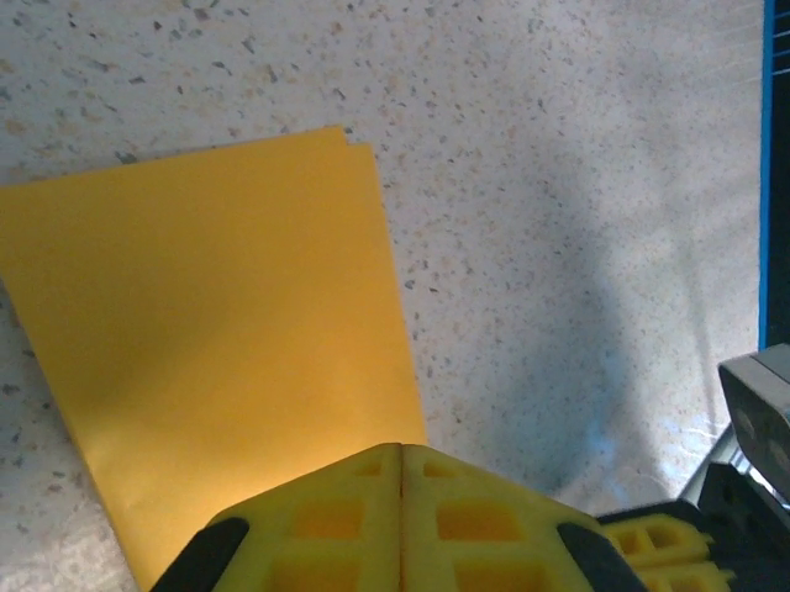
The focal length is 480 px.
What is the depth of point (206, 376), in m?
0.123
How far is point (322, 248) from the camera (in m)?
0.143
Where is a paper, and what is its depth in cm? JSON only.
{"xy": [204, 296], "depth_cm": 12.1}
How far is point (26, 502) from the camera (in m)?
0.099
